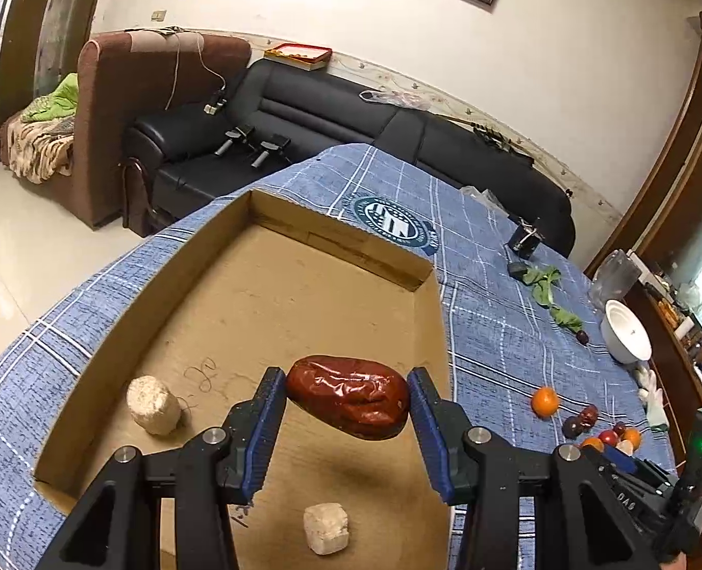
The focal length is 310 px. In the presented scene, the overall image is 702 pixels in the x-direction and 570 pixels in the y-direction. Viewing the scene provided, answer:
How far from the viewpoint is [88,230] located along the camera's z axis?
112.7 cm

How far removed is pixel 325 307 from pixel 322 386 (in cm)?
15.8

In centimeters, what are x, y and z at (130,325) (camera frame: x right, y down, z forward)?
(-13.0, 2.3, 15.1)

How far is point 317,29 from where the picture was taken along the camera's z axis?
1.27 metres

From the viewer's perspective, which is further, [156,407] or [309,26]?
[309,26]

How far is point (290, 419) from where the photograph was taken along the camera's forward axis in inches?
7.02

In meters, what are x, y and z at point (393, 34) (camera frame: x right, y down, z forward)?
(0.216, -1.269, 1.204)

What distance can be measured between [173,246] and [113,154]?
1.29 metres

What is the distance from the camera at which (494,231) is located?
1.981ft

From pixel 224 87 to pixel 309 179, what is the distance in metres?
1.35

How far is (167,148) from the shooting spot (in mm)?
996

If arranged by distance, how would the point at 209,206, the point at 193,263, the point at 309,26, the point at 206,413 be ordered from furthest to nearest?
the point at 309,26, the point at 209,206, the point at 193,263, the point at 206,413

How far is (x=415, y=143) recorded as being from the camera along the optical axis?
125.2 centimetres

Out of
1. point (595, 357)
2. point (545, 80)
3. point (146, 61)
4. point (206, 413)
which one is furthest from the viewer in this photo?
point (545, 80)

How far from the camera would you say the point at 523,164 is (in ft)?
4.09

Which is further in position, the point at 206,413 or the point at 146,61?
the point at 146,61

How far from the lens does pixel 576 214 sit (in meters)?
1.37

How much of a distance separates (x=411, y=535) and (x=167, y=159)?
4.370 ft

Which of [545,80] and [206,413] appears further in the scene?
[545,80]

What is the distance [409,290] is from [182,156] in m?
1.17

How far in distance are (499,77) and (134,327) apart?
1700 mm

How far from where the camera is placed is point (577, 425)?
245 millimetres

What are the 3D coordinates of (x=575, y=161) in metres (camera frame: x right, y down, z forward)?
(1.181, -0.655, 1.246)
